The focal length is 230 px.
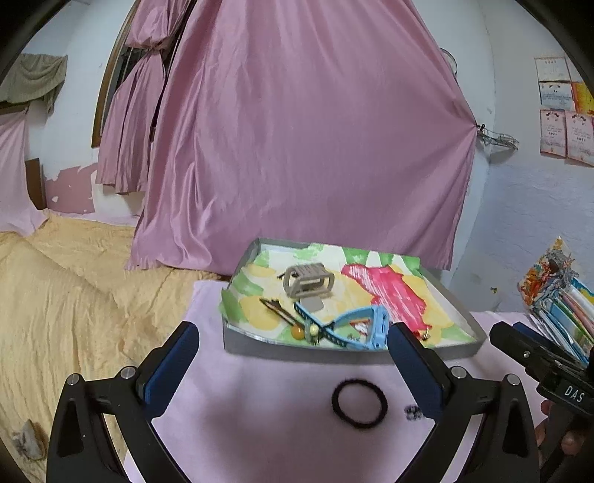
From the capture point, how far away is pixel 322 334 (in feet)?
0.78

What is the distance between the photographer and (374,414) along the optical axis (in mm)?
164

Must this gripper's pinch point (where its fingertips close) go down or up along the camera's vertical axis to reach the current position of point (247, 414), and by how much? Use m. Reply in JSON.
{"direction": "down", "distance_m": 0.092}

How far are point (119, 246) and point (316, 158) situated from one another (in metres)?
1.06

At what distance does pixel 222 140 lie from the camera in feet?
2.68

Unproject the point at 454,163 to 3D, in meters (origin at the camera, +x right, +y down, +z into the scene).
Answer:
(0.834, -0.493, 0.889)

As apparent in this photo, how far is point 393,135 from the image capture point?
87.1 cm

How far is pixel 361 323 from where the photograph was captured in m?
0.28

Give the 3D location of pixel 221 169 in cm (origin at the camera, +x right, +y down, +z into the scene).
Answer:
(-29.2, -36.3, 84.6)

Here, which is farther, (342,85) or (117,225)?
(117,225)

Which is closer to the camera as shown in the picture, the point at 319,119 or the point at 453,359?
the point at 453,359

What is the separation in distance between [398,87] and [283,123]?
590mm

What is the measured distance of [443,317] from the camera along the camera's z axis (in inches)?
12.50

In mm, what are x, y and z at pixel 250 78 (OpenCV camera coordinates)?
(-183, -767, 736)

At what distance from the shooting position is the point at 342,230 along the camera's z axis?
3.358ft

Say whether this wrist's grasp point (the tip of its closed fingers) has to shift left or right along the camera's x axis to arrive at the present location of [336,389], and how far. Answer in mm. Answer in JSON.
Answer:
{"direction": "right", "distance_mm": 41}

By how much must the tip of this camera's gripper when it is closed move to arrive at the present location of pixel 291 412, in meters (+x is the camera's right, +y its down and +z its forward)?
(-0.001, 0.095, 0.031)

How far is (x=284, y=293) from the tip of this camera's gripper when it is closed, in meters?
0.19

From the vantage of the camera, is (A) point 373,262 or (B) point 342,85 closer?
(A) point 373,262

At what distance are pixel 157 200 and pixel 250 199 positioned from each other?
0.42 m

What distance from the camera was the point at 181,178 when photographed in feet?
2.65

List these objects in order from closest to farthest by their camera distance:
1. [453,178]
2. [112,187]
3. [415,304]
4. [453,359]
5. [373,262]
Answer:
[453,359] < [415,304] < [373,262] < [453,178] < [112,187]

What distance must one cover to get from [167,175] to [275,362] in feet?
3.00

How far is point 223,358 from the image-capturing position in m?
0.20

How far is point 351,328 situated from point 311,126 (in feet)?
2.88

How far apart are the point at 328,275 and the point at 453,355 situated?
20.4cm

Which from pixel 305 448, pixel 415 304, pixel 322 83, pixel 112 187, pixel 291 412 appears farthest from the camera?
pixel 112 187
